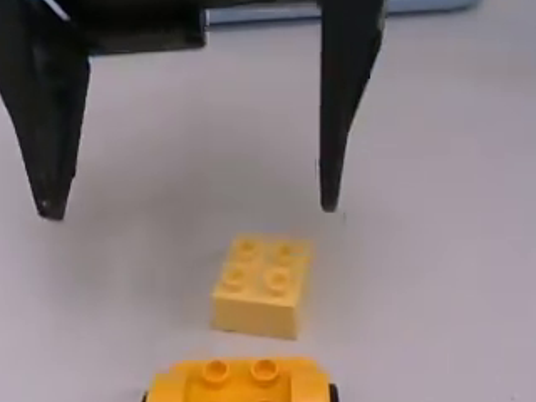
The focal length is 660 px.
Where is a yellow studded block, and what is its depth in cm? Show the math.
Position in the image: (257, 297)
Opposite edges: (252, 333), (267, 239)
Apparent size = √((267 − 252)² + (333 − 239)²) = 95 px
Real size ≈ 3.8 cm
Distance from the camera = focal length × real size ÷ apparent size = 660 × 3.8 ÷ 95 = 26.4 cm
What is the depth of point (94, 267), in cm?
28.9
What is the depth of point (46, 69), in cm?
22.4
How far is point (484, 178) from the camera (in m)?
0.320
